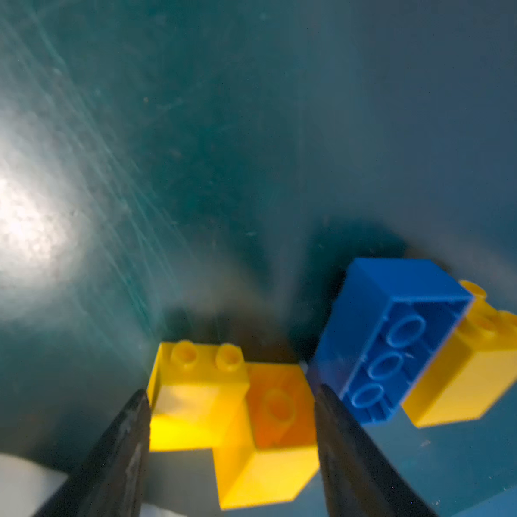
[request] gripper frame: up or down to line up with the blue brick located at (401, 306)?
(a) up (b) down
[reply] (a)
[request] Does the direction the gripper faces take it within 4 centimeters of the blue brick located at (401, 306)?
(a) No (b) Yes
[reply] (a)
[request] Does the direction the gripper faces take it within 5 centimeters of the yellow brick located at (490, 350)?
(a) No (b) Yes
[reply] (a)
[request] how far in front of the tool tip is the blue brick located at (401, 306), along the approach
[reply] 0.9 centimeters.
